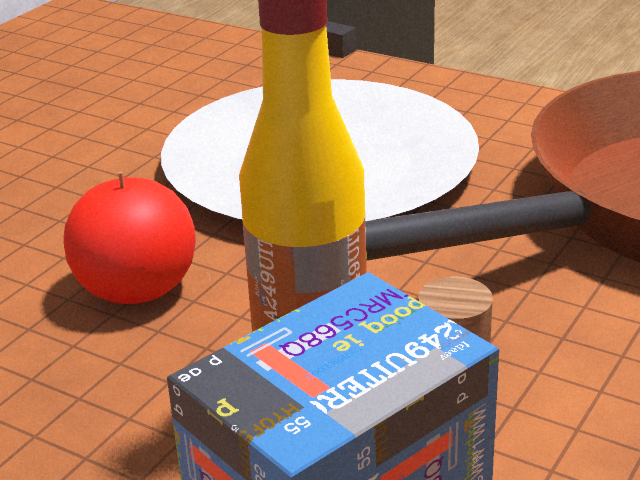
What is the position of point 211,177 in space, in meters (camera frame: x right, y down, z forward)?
(-0.077, -0.044, 0.825)

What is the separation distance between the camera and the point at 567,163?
821mm

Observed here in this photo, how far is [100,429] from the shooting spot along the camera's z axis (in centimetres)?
61.5

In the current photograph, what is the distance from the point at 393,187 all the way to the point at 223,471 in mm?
449

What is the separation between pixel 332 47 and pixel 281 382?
67.2 cm

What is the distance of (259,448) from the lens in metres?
0.36

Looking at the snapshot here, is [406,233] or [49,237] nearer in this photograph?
[406,233]

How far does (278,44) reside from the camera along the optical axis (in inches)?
20.05

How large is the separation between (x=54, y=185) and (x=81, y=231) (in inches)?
7.15

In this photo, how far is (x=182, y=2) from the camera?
3105 millimetres

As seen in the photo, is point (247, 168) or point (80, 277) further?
point (80, 277)

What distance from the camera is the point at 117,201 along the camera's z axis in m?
0.68

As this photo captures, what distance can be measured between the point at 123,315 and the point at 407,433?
1.155 ft

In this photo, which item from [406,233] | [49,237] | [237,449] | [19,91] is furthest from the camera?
[19,91]

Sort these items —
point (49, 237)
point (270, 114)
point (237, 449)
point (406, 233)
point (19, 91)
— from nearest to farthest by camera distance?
point (237, 449), point (270, 114), point (406, 233), point (49, 237), point (19, 91)

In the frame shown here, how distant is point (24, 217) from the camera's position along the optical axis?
2.648 feet

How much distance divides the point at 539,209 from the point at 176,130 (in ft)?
1.00

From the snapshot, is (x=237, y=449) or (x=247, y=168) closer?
(x=237, y=449)

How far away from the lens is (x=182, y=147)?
855mm

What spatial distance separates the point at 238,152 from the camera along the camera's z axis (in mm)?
869

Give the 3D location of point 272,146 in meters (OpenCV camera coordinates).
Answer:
(-0.022, -0.042, 0.530)

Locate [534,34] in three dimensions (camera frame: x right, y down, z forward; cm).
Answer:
(51.9, -49.7, 282.3)

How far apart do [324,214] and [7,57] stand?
609 mm
